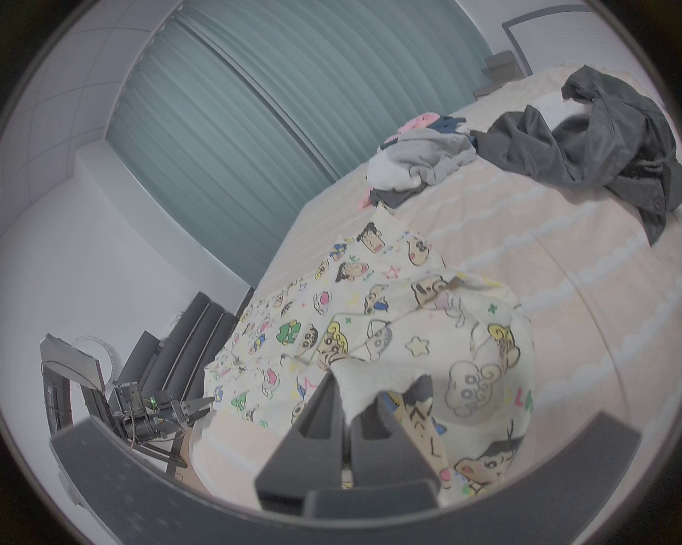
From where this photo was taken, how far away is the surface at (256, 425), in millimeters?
Maybe 197 mm.
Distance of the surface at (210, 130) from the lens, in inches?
Depth: 43.6 in.
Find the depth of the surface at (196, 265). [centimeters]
169.6 cm from the camera.
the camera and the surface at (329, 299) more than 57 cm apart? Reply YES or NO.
NO.
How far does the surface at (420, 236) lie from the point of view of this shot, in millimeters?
Its depth is about 256 mm.
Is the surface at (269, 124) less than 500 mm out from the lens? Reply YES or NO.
NO.
